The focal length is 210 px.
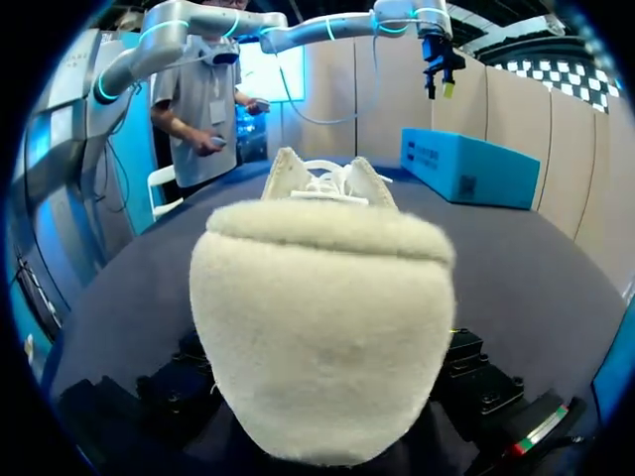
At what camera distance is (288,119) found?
168.4cm

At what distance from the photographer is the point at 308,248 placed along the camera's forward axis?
42mm

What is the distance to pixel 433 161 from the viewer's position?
16.66 inches

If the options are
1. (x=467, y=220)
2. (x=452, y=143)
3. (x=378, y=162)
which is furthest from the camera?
(x=378, y=162)

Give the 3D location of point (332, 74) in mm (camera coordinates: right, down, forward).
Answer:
(10, -1521, 1429)

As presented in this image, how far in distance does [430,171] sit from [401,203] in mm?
176

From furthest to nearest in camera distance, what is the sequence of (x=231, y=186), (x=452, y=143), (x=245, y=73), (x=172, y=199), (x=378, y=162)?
(x=172, y=199)
(x=245, y=73)
(x=378, y=162)
(x=231, y=186)
(x=452, y=143)

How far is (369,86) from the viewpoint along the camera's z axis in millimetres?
1425

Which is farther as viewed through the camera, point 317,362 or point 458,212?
point 458,212

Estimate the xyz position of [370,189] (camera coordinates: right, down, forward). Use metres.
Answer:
(0.021, -0.029, 0.109)

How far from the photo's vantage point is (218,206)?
38.5 cm

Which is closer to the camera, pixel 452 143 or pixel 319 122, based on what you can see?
pixel 452 143

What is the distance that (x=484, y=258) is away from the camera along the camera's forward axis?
0.211 metres

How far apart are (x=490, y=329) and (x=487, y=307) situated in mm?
26

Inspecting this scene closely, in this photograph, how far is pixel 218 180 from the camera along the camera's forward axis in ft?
1.975

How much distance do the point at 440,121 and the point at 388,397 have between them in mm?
2003

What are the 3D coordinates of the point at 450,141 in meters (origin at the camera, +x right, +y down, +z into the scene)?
(0.238, -0.205, 0.332)

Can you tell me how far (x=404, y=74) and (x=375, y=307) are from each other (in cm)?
201.1

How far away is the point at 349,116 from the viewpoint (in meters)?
1.613

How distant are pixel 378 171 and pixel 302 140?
1476 mm

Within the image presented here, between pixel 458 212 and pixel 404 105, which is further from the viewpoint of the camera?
pixel 404 105

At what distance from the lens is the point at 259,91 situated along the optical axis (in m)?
1.379

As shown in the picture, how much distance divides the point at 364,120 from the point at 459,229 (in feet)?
5.596
